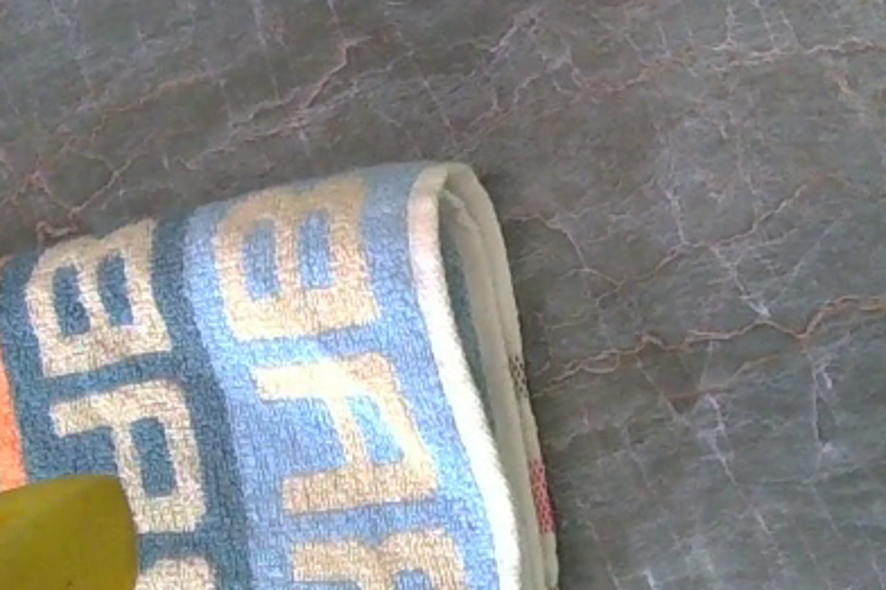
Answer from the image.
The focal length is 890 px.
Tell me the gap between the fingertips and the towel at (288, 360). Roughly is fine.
12 cm.
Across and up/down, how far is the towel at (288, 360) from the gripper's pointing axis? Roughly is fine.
Left 6 cm, down 5 cm.
